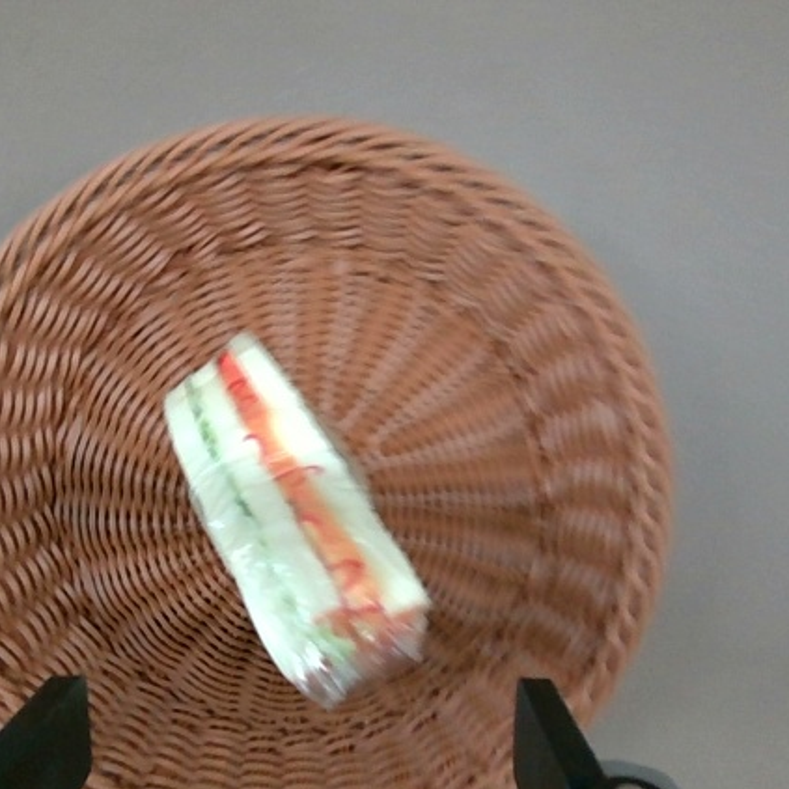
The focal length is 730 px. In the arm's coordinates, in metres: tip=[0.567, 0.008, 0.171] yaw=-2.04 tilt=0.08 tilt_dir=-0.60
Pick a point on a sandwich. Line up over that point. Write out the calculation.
Sandwich: pixel (297, 525)
Spot straight below the gripper: (316, 630)
Error right in the picture ~ -0.007 m
Error up in the picture ~ 0.025 m
Picture right, in the arm's axes = (cos(yaw), sin(yaw)) = (cos(-2.04), sin(-2.04)) = (-0.452, -0.892)
Picture up, in the arm's axes = (-sin(yaw), cos(yaw)) = (0.892, -0.452)
Move = error right * picture right + error up * picture up = -0.007 * (-0.452, -0.892) + 0.025 * (0.892, -0.452) = (0.025, -0.005) m
Target = tip + move = (0.567, 0.008) + (0.025, -0.005) = (0.592, 0.003) m
Length of the move = sqrt(0.025**2 + (-0.005)**2) = 0.025 m
Already lined up (within 0.02 m)? 0.025 >= 0.02, so no
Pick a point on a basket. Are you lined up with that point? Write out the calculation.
Basket: pixel (506, 373)
Spot straight below the gripper: (316, 630)
Error right in the picture ~ 0.079 m
Error up in the picture ~ 0.075 m
Picture right, in the arm's axes = (cos(yaw), sin(yaw)) = (cos(-2.04), sin(-2.04)) = (-0.452, -0.892)
Picture up, in the arm's axes = (-sin(yaw), cos(yaw)) = (0.892, -0.452)
Move = error right * picture right + error up * picture up = 0.079 * (-0.452, -0.892) + 0.075 * (0.892, -0.452) = (0.031, -0.104) m
Target = tip + move = (0.567, 0.008) + (0.031, -0.104) = (0.598, -0.096) m
Length of the move = sqrt(0.031**2 + (-0.104)**2) = 0.109 m
Lined up (within 0.02 m)? 0.109 >= 0.02, so no
